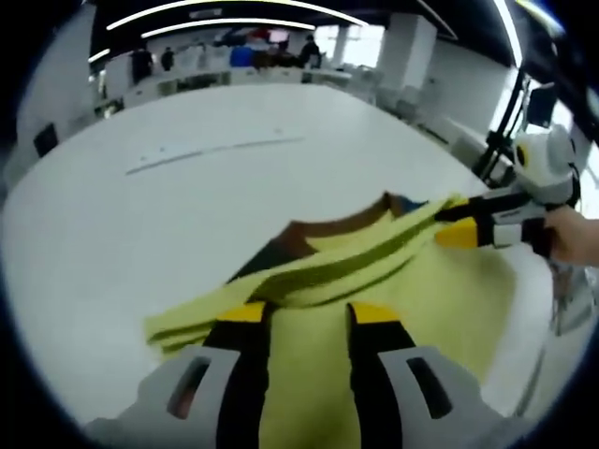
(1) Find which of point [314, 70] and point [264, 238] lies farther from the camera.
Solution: point [314, 70]
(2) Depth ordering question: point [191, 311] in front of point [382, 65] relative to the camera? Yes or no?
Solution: Yes
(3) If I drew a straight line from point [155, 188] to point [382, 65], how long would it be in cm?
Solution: 459.8
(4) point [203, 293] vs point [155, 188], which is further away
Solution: point [155, 188]
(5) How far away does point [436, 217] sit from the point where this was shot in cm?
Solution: 20.1
